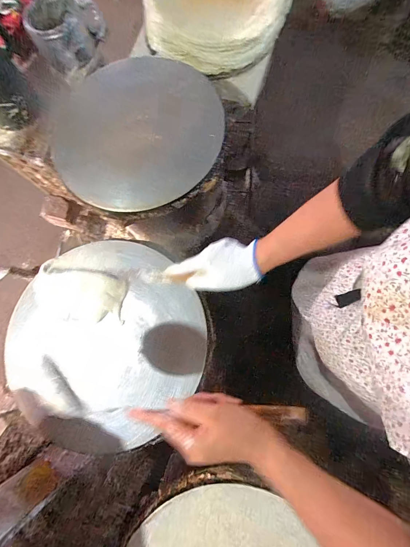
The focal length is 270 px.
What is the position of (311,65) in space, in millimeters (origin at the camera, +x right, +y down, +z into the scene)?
(341, -664, 873)

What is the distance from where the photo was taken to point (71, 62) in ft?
2.36

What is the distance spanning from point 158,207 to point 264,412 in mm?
417

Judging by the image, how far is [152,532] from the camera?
442mm

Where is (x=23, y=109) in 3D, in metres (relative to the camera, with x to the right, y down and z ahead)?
(-0.454, -0.411, 0.686)

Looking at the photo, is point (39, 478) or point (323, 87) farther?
point (323, 87)

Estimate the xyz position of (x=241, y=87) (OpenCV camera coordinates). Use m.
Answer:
(0.103, -0.523, 0.768)

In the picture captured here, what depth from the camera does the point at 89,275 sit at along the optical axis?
51.1 cm

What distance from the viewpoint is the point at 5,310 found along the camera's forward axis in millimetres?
1445

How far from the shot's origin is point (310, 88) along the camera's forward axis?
912mm

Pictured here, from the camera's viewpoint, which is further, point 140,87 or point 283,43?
point 283,43

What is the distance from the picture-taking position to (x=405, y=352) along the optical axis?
0.855ft

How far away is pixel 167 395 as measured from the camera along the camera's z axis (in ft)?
1.57

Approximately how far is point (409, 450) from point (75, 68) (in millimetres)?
1009

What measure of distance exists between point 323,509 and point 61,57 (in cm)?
104.9

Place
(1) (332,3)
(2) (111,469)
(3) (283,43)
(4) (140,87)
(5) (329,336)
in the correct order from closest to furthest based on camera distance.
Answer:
(5) (329,336) → (4) (140,87) → (2) (111,469) → (3) (283,43) → (1) (332,3)

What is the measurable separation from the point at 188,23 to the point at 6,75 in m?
0.47

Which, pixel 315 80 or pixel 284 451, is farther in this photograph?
pixel 315 80

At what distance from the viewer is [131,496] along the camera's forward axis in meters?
0.71

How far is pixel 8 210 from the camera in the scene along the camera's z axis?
4.603ft

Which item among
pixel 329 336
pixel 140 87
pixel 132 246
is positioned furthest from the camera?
pixel 140 87

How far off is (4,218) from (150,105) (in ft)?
4.03

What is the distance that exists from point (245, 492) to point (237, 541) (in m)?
0.07
